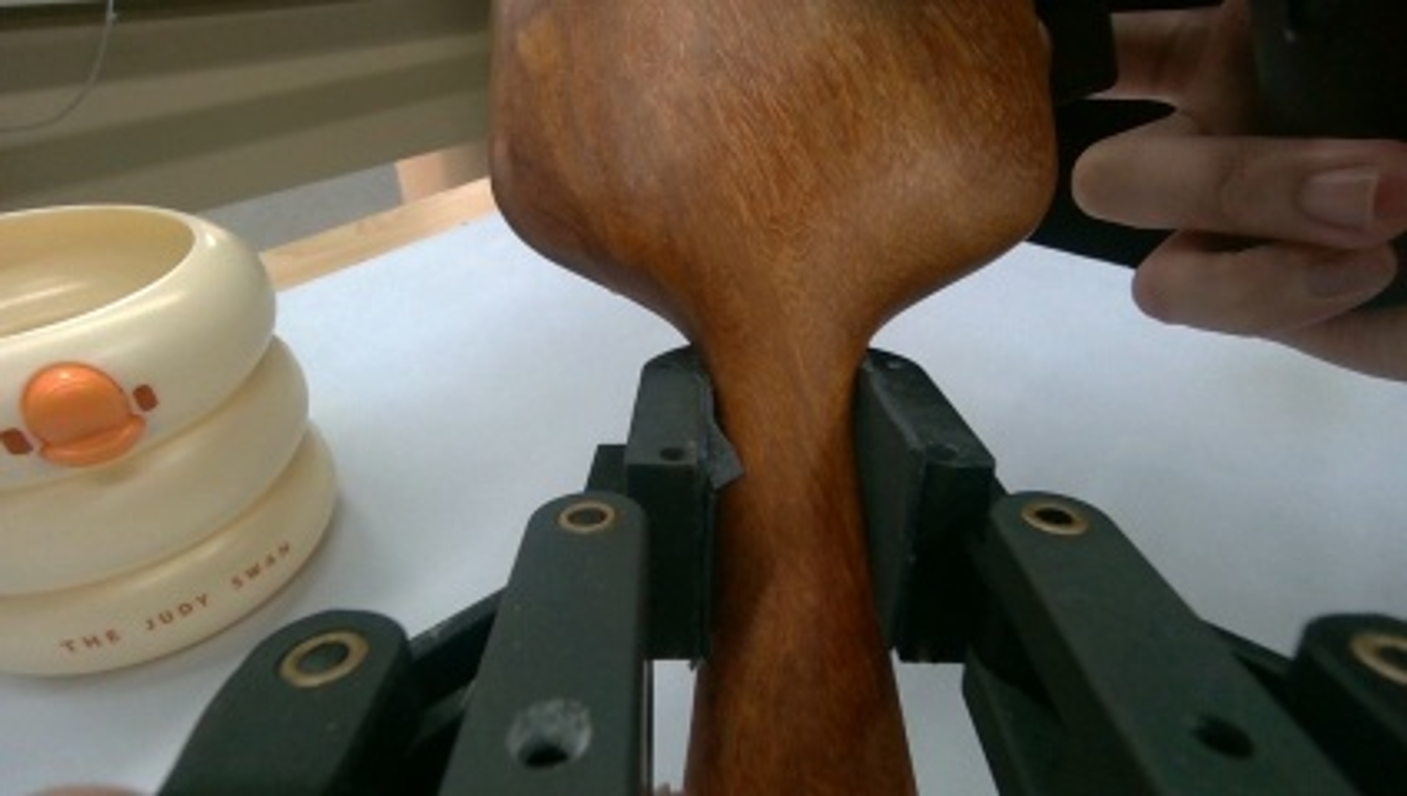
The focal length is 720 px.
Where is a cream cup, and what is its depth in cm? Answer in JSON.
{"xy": [91, 369], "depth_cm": 15.1}
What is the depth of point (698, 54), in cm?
8.8
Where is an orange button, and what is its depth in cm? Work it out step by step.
Location: (81, 419)
Endpoints: (46, 368), (107, 459)
Span in pixels = √((107 - 46)² + (459 - 368)²) = 110 px
Actual span ≈ 2.2 cm
Depth = focal length × actual span / span in pixels = 720 × 2.2 / 110 = 14.4 cm
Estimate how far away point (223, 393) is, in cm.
18.0
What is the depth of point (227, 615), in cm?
19.8
